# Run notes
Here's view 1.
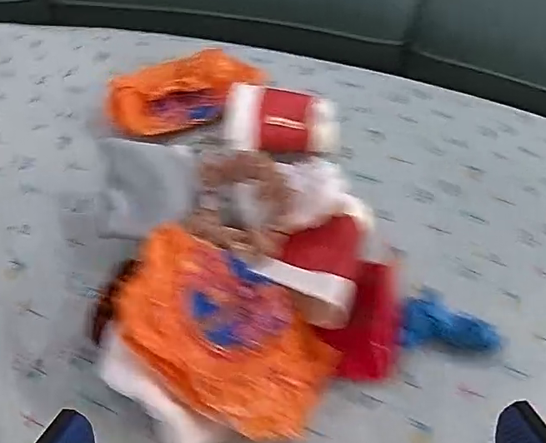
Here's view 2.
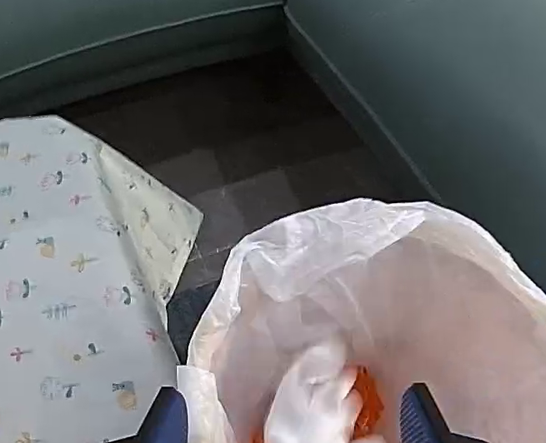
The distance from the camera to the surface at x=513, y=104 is five hundred sixty-six millimetres.
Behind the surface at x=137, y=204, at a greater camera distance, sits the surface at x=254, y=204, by four hundred sixty-three millimetres.
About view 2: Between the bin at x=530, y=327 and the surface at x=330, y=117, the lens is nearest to the bin at x=530, y=327.
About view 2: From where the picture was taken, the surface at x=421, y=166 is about six hundred twenty-eight millimetres away.
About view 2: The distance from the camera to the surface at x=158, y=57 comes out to eight hundred seventy-two millimetres.
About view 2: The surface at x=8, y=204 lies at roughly three hundred eighty-six millimetres from the camera.
